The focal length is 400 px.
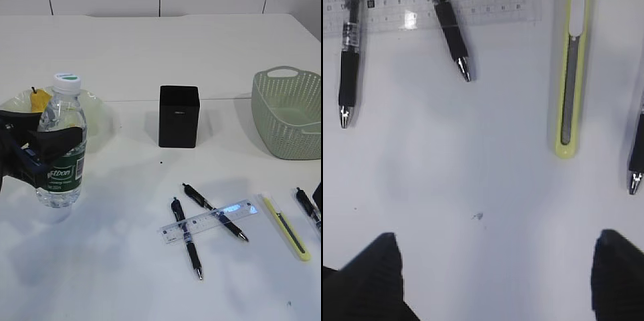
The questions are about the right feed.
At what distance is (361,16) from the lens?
0.918ft

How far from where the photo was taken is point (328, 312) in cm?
7.8

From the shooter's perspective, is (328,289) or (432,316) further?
(432,316)

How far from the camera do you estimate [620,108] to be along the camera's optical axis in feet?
0.876

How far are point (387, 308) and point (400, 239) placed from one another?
198mm

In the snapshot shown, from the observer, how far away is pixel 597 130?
0.888 ft

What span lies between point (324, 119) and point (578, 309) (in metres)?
0.230

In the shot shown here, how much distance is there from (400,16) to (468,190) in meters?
0.130

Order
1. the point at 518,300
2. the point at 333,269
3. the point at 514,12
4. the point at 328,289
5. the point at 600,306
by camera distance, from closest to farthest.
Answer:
the point at 328,289, the point at 600,306, the point at 514,12, the point at 518,300, the point at 333,269

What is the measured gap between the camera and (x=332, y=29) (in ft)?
0.935

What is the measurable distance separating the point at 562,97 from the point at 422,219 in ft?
0.438

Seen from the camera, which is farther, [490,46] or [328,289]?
[490,46]

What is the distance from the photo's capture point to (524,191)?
282mm

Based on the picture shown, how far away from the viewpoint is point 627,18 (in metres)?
0.262

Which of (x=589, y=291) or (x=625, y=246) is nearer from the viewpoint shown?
(x=625, y=246)

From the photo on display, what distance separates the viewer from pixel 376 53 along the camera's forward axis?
29.0cm

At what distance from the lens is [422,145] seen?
29.1 centimetres

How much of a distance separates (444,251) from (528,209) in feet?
0.229

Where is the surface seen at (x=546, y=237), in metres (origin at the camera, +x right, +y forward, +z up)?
(0.045, 0.282, -0.054)

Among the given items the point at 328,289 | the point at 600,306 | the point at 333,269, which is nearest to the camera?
the point at 328,289

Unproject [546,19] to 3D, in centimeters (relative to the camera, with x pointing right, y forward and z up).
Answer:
(4.2, 27.0, 9.5)

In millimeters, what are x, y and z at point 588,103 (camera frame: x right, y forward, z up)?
(71, 270, 39)

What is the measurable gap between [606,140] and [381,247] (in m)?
0.202
